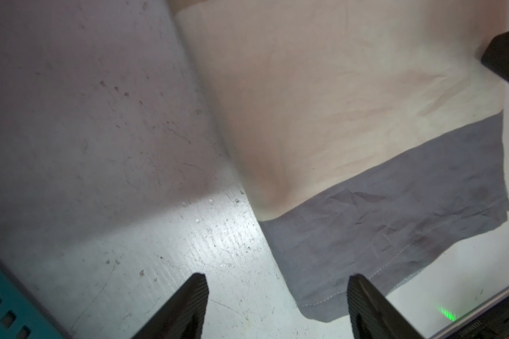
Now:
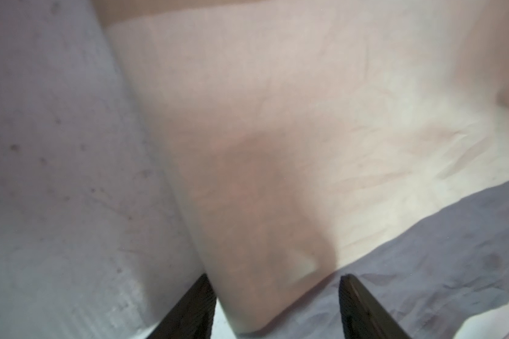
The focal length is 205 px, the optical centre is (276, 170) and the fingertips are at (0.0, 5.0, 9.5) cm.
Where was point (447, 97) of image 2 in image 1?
[423, 45]
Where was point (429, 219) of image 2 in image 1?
[413, 150]
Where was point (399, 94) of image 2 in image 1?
[377, 45]
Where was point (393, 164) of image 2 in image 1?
[376, 102]
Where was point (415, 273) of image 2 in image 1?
[403, 197]
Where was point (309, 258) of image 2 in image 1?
[310, 172]
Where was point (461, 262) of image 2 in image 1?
[450, 193]
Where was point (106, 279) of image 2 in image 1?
[176, 183]
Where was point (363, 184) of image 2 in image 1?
[350, 117]
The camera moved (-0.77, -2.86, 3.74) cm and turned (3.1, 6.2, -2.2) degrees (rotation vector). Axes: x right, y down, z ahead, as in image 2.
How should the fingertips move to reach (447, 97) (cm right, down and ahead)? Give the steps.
In image 1: (423, 45)
Lens distortion: small
With the camera's turn undone = (423, 45) rotated by (-3.1, -6.2, 2.2) degrees = (392, 72)
Parallax in x = 392 − 447 = -55 px
Pixels from centre = 392 − 276 = 116 px
Depth = (focal length × move right − pixels from centre × move ahead) ÷ parallax = (205 × (-0.77) − 116 × 3.74) ÷ (-55) = (-157.85 − 433.84) ÷ (-55) = -591.69 ÷ (-55) = 10.8 cm
Right of the camera ≈ 9.1 cm
Down from the camera ≈ -3.6 cm
Offset = (right, down, depth) − fingertips = (9.1, -3.6, 10.8) − (0.0, 5.0, 9.5) = (9.1, -8.6, 1.3) cm
Would closing now pinch that exact spot? no
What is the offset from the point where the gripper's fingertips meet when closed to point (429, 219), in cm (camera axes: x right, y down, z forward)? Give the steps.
In image 1: (413, 150)
Lens distortion: small
With the camera's turn undone = (413, 150) rotated by (-3.1, -6.2, 2.2) degrees = (383, 167)
Parallax in y = 167 − 219 = -52 px
Pixels from centre = 167 − 170 = -3 px
Depth = (focal length × move down − pixels from centre × move ahead) ÷ parallax = (205 × (-2.86) − (-3) × 3.74) ÷ (-52) = (-586.3 − (-11.22)) ÷ (-52) = -575.08 ÷ (-52) = 11.1 cm
Right of the camera ≈ 8.3 cm
Down from the camera ≈ 2.5 cm
Offset = (right, down, depth) − fingertips = (8.3, 2.5, 11.1) − (0.0, 5.0, 9.5) = (8.3, -2.5, 1.6) cm
Would closing now pinch that exact spot? no
